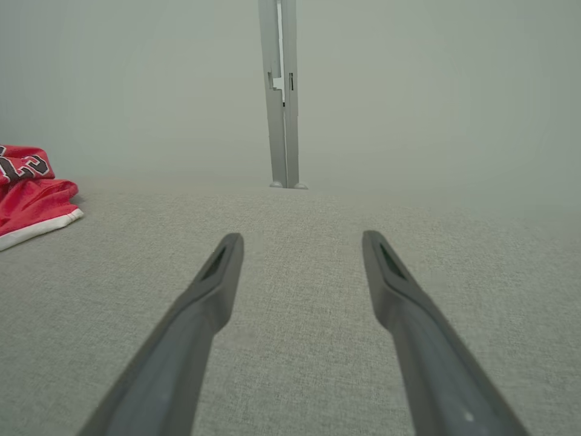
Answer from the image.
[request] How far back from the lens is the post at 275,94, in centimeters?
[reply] Around 68.8 centimeters.
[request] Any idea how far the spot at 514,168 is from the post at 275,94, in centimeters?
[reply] Around 55.3 centimeters.
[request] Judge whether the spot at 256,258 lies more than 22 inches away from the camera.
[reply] No.
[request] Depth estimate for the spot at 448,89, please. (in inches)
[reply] Around 23.4 inches.
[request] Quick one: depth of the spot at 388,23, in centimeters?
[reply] Around 56.5 centimeters.
